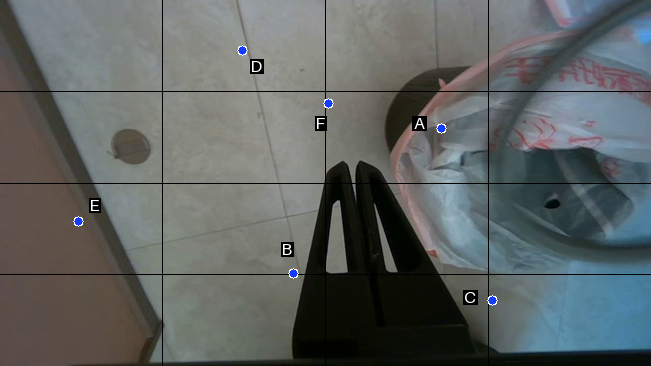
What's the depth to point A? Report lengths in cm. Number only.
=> 31.1
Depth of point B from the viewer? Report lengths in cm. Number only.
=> 66.6
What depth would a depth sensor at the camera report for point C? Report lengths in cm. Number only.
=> 76.5
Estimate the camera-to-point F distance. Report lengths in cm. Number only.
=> 55.5
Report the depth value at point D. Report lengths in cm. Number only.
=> 50.7
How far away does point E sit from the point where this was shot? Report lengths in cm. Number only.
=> 51.1
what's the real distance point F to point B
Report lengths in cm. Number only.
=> 34.3
